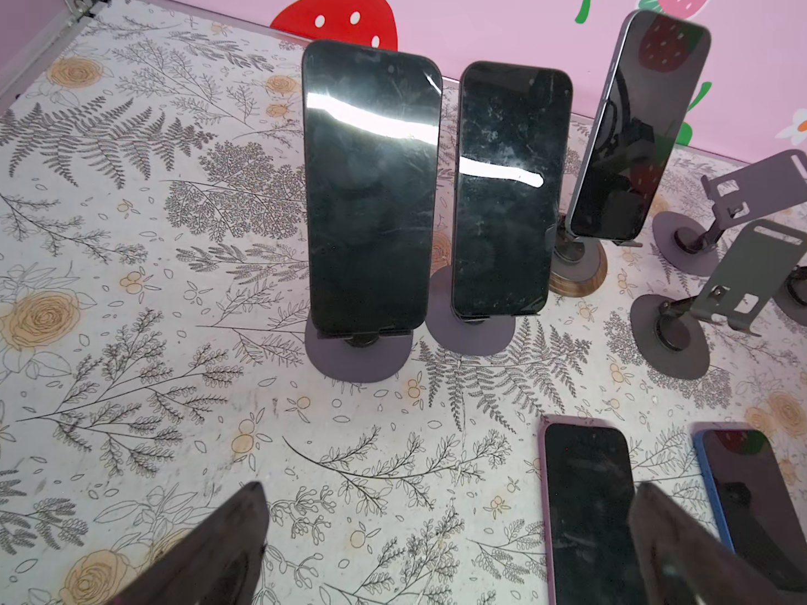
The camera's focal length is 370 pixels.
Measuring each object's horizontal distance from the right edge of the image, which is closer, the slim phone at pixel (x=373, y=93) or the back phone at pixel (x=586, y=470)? the back phone
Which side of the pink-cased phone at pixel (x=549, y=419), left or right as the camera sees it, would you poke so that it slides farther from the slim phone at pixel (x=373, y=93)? left
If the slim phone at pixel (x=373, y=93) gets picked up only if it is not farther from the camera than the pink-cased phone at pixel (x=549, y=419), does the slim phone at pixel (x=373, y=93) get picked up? yes
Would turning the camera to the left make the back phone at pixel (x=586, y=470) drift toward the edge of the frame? yes
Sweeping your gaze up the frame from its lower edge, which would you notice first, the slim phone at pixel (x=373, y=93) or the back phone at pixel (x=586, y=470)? the back phone
